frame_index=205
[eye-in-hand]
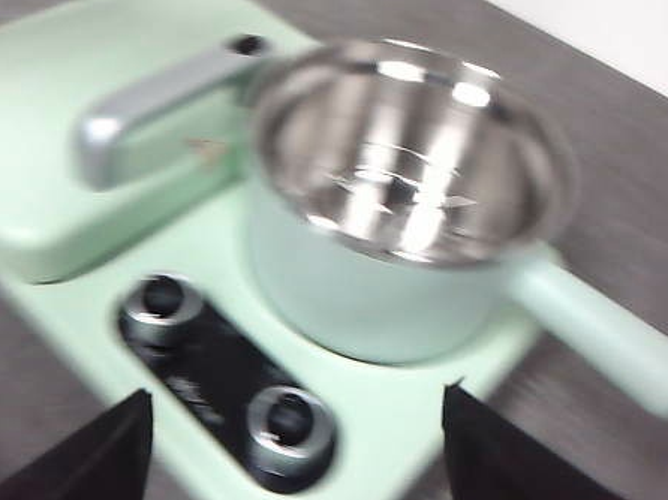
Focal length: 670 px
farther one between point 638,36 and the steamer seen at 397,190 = point 638,36
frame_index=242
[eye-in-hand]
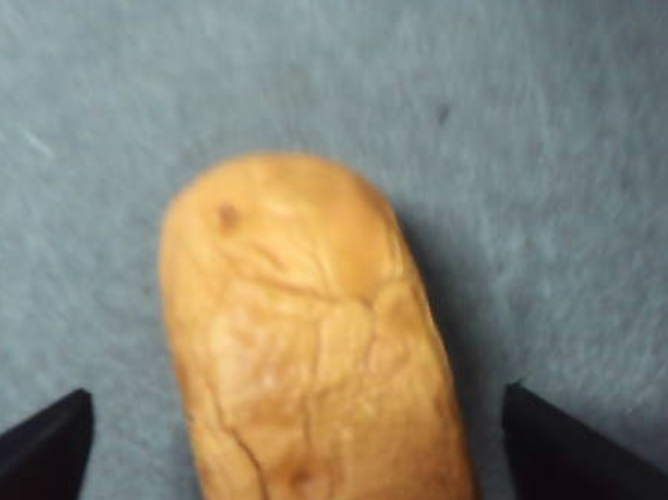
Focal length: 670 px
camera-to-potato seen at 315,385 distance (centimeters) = 10.6
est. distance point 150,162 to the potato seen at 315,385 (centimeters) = 8.1
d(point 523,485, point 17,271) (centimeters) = 11.9
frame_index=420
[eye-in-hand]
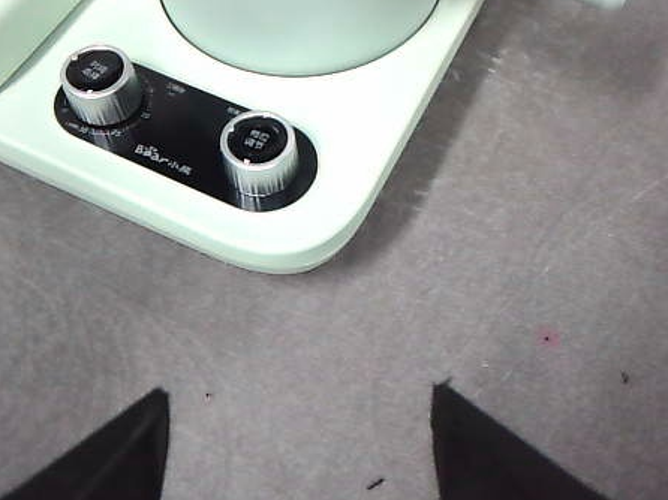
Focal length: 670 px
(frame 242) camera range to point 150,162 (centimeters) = 16.1
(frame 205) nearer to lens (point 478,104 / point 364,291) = point 364,291
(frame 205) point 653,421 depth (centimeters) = 42.1
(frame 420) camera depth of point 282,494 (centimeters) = 29.2
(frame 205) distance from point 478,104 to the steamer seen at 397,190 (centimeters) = 6.5
